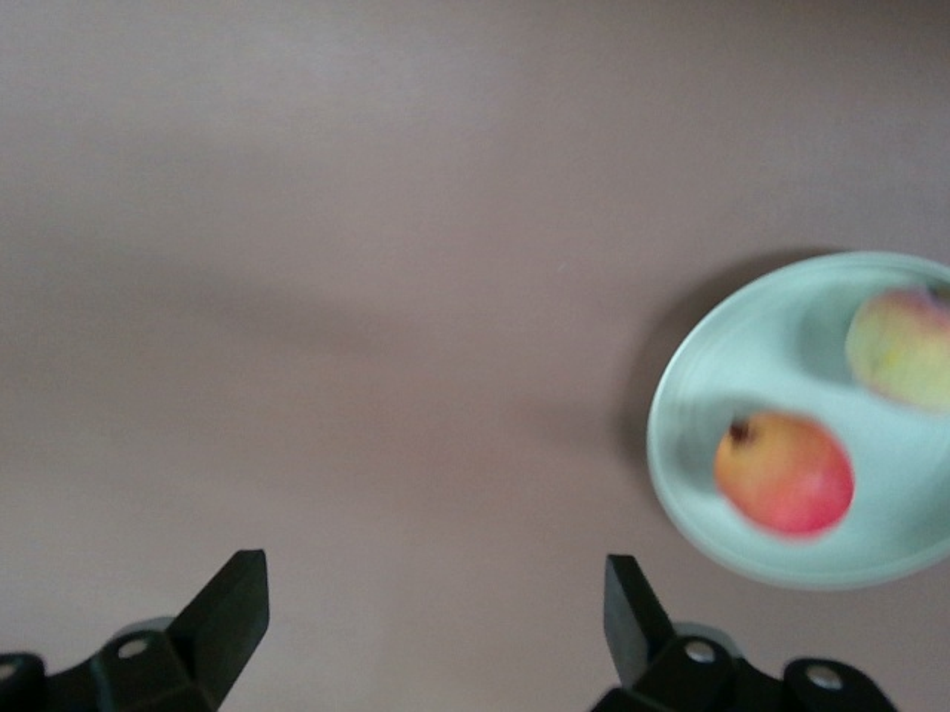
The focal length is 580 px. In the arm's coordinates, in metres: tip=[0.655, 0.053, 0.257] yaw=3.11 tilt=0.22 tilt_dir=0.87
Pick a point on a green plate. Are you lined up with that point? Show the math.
Green plate: pixel (676, 447)
Spot straight below the gripper: (510, 342)
Offset right in the picture ≈ 0.116 m
Offset up in the picture ≈ -0.068 m
Picture right, in the arm's axes = (cos(yaw), sin(yaw)) = (cos(3.11), sin(3.11)) = (-1.000, 0.032)
Picture up, in the arm's axes = (-sin(yaw), cos(yaw)) = (-0.032, -1.000)
Move = offset right × picture right + offset up × picture up = 0.116 × (-1.000, 0.032) + (-0.068) × (-0.032, -1.000) = (-0.114, 0.072) m
Goal = tip + move = (0.655, 0.053) + (-0.114, 0.072) = (0.541, 0.125) m
Distance to move = √((-0.114)² + 0.072²) = 0.135 m
Lined up (within 0.02 m)? 0.135 ≥ 0.02, so no
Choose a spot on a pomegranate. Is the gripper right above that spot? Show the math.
Pomegranate: pixel (785, 475)
Spot straight below the gripper: (510, 342)
Offset right in the picture ≈ 0.167 m
Offset up in the picture ≈ -0.058 m
Picture right, in the arm's axes = (cos(yaw), sin(yaw)) = (cos(3.11), sin(3.11)) = (-1.000, 0.032)
Picture up, in the arm's axes = (-sin(yaw), cos(yaw)) = (-0.032, -1.000)
Move = offset right × picture right + offset up × picture up = 0.167 × (-1.000, 0.032) + (-0.058) × (-0.032, -1.000) = (-0.165, 0.063) m
Goal = tip + move = (0.655, 0.053) + (-0.165, 0.063) = (0.490, 0.116) m
Distance to move = √((-0.165)² + 0.063²) = 0.177 m
Lined up (within 0.02 m)? 0.177 ≥ 0.02, so no
